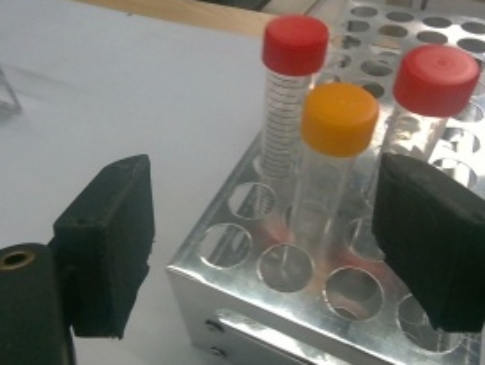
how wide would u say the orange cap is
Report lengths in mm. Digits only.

19

